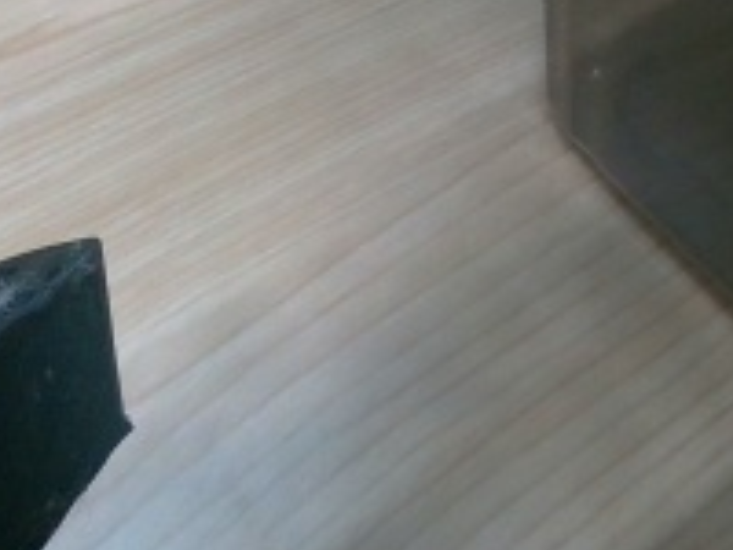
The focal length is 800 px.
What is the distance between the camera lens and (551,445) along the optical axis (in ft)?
0.445

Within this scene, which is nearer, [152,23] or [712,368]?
[712,368]

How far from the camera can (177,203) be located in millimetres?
171

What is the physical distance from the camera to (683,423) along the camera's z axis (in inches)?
5.30

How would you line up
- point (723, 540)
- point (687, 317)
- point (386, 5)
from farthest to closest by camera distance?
point (386, 5), point (687, 317), point (723, 540)

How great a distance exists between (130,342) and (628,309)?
9.4 cm

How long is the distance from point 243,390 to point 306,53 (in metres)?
0.086

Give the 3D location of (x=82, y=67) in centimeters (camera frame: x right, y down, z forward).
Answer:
(-6.8, -5.0, 19.5)

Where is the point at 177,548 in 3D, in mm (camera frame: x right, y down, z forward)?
(-31, 45, 135)

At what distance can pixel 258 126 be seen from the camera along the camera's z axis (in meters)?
0.180

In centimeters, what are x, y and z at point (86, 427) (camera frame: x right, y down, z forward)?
(-2.9, 1.6, 8.5)

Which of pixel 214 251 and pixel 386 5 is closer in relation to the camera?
pixel 214 251

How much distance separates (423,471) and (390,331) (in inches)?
1.07

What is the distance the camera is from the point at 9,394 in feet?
0.240

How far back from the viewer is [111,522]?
0.453 feet

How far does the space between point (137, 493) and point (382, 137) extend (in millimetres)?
87

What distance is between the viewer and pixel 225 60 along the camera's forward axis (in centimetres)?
19.2

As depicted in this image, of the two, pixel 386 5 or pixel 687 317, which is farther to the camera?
pixel 386 5

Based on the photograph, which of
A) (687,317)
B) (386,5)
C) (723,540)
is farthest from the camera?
(386,5)

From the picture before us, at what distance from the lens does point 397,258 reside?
158 millimetres

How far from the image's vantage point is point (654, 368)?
14.0cm

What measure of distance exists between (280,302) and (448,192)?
0.041m
